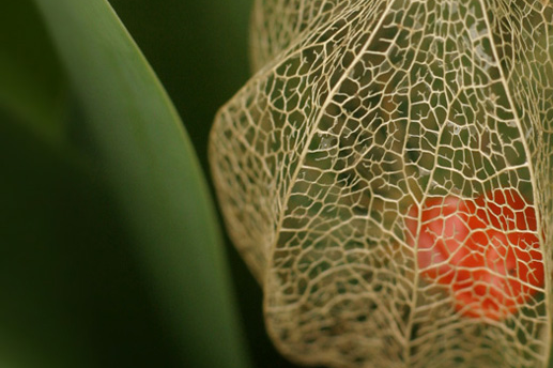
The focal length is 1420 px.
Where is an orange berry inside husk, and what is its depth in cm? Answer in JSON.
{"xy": [479, 250], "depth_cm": 13.1}
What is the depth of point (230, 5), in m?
0.144
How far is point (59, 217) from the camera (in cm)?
16.7
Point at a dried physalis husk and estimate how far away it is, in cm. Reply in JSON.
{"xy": [446, 150], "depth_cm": 13.5}
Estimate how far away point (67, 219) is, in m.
0.168
